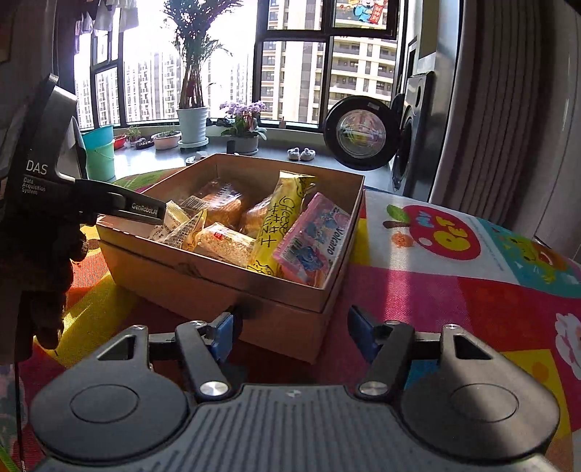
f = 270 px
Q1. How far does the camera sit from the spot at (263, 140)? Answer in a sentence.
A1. It's about 2.51 m away.

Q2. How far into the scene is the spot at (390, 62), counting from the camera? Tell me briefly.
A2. Roughly 1.96 m from the viewpoint.

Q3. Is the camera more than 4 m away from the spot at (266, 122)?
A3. no

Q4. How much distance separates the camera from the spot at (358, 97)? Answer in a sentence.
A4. The spot at (358, 97) sits about 1.49 m away.

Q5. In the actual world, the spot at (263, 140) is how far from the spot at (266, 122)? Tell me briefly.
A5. 0.21 m

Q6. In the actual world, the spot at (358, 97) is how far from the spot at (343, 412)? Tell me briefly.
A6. Somewhere around 1.78 m.

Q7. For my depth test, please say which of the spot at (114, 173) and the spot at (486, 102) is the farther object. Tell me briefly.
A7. The spot at (114, 173), by depth.

